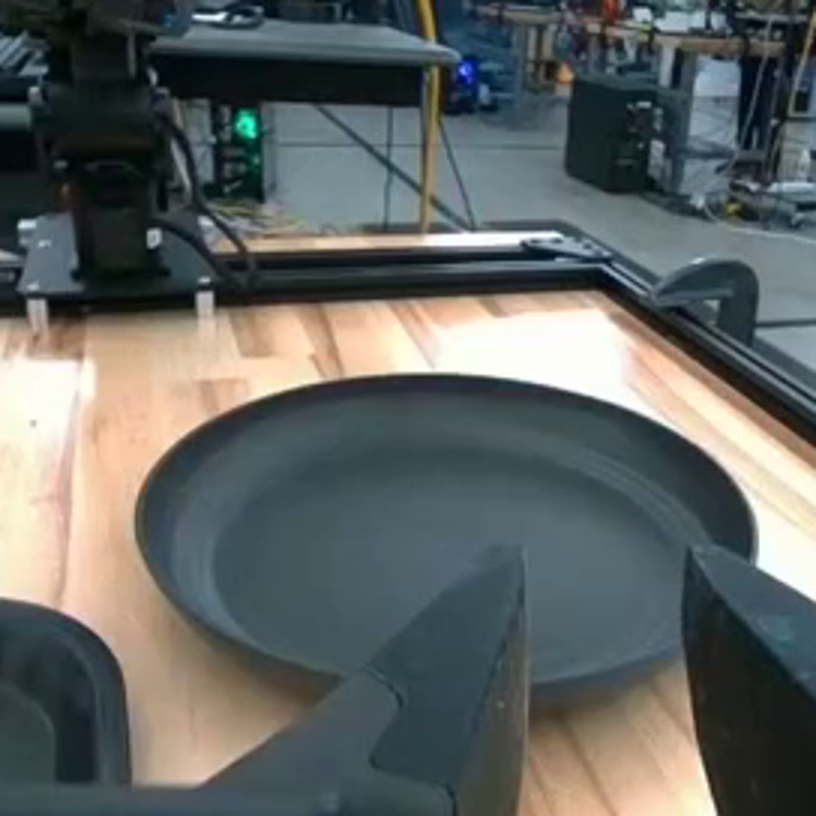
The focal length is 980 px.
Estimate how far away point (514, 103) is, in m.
5.93
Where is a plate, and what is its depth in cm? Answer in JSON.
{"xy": [442, 517], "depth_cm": 44.4}
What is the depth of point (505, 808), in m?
0.08
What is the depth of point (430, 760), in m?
0.06
